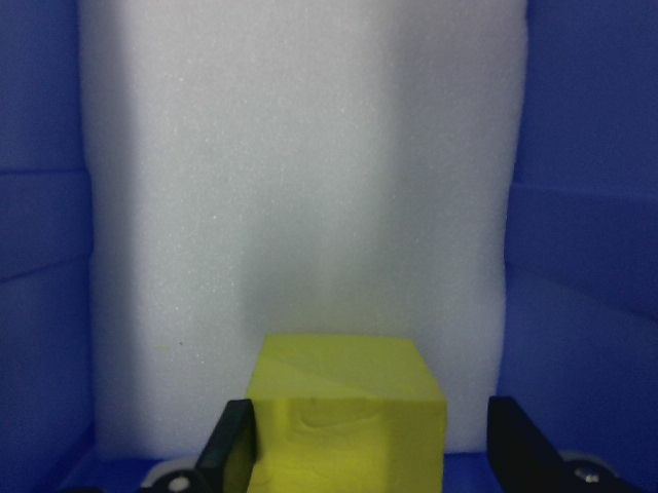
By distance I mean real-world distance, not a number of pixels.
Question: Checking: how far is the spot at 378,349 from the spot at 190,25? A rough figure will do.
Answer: The spot at 378,349 and the spot at 190,25 sit about 0.14 meters from each other.

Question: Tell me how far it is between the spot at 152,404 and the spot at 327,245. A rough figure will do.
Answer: The direct distance between the spot at 152,404 and the spot at 327,245 works out to 0.10 meters.

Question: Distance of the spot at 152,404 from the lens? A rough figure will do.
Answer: The spot at 152,404 is at a depth of 0.20 meters.

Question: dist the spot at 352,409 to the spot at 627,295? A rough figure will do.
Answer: Measured point to point, the spot at 352,409 and the spot at 627,295 are 0.08 meters apart.

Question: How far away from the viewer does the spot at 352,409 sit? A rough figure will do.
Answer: The spot at 352,409 sits 0.14 meters from the camera.

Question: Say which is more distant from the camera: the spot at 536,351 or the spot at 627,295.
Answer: Comparing the spot at 627,295 and the spot at 536,351, the more distant object is the spot at 536,351.

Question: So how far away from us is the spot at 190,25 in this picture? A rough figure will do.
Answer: From where the picture was taken, the spot at 190,25 is about 0.18 meters away.

